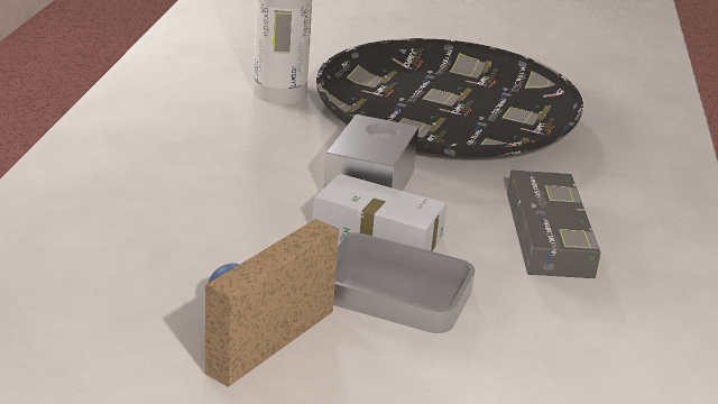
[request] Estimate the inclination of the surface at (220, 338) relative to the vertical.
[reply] 0 deg
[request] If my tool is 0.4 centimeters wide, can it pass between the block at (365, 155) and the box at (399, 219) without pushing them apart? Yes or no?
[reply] Yes
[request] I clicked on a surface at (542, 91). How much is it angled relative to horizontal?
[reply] 26 deg
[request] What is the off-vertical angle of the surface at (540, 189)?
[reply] 90 deg
